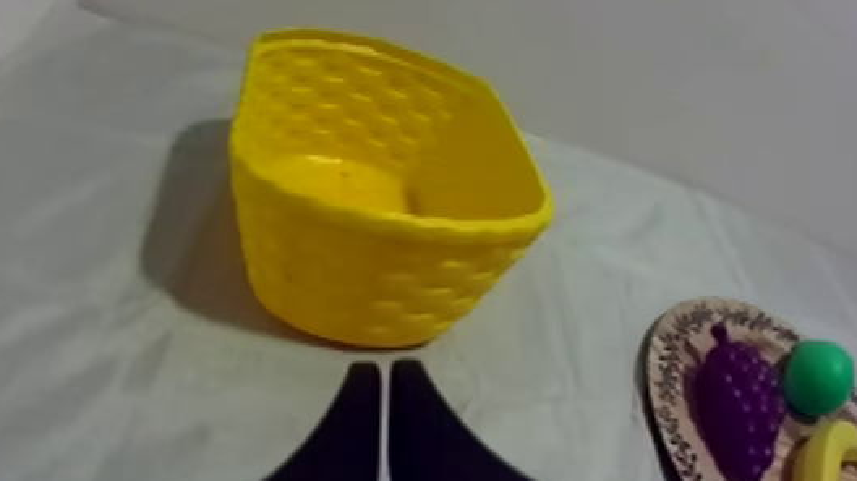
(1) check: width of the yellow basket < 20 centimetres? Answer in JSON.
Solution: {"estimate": true}
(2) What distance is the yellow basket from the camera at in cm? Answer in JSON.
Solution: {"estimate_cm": 31.2}
